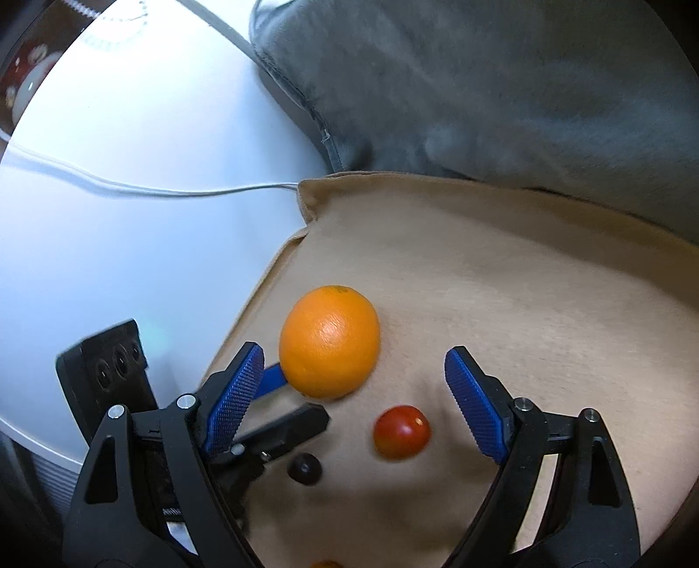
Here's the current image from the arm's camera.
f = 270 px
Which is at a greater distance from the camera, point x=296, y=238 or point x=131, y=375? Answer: point x=296, y=238
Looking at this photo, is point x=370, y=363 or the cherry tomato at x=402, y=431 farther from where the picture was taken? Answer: point x=370, y=363
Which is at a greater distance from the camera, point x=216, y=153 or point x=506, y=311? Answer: point x=216, y=153
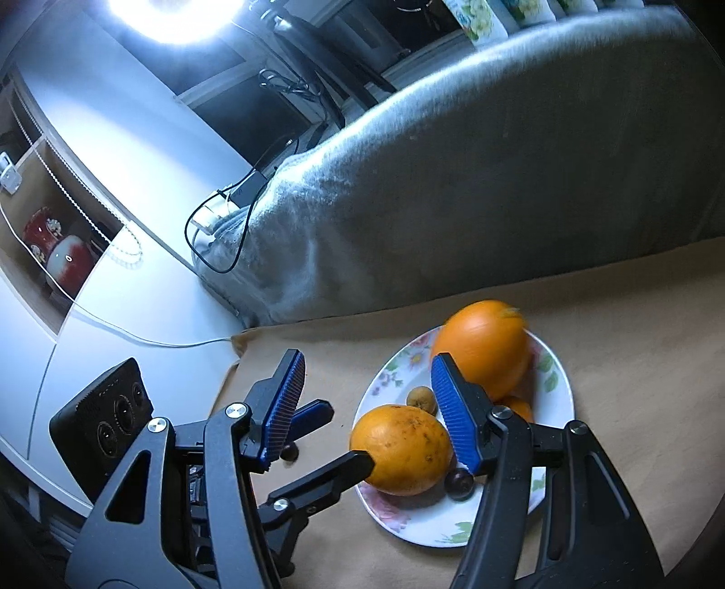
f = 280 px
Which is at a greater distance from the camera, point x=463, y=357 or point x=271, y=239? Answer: point x=271, y=239
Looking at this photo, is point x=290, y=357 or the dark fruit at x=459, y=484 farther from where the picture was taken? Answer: dark fruit at x=459, y=484
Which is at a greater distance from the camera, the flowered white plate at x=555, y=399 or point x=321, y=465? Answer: point x=321, y=465
